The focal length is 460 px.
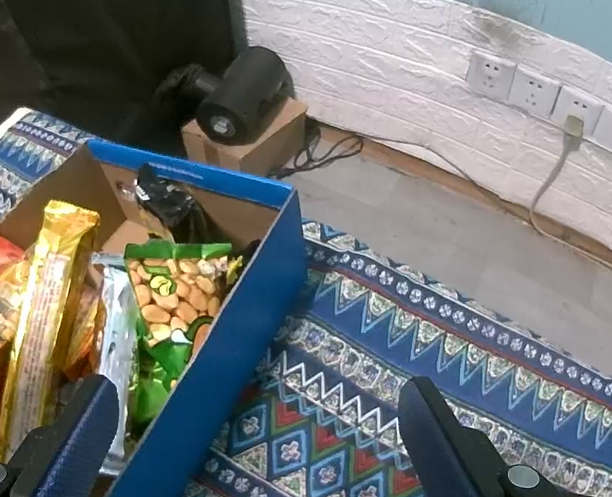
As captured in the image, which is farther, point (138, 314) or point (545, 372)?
point (545, 372)

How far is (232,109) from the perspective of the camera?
2.728 feet

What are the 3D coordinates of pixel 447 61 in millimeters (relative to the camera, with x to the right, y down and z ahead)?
(262, -338, 756)

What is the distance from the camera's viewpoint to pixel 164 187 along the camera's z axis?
36.4 centimetres

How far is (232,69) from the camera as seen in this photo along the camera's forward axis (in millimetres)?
891

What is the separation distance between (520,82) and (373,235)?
0.411 meters

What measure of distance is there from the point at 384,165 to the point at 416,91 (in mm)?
206

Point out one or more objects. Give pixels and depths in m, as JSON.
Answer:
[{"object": "patterned bench", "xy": [352, 455], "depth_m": 0.316}]

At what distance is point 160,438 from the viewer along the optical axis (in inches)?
8.77

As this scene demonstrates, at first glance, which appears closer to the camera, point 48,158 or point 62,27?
point 48,158

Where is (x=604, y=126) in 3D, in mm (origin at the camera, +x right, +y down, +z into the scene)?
(529, -216, 657)

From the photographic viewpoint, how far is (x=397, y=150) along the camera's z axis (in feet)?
3.229

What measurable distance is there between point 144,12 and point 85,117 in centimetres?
21.2

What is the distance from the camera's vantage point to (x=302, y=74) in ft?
3.149

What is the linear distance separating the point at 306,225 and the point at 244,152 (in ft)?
1.628

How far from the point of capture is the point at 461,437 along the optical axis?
0.085m

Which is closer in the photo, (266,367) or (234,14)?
(266,367)

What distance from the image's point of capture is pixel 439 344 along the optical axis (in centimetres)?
35.9
